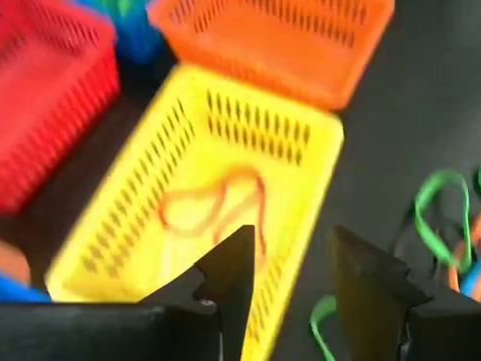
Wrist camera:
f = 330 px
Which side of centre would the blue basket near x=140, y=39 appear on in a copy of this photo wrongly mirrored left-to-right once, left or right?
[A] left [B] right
B
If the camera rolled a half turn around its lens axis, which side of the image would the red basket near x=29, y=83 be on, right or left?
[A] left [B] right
B
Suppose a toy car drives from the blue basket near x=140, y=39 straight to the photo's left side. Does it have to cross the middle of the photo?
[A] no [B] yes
A
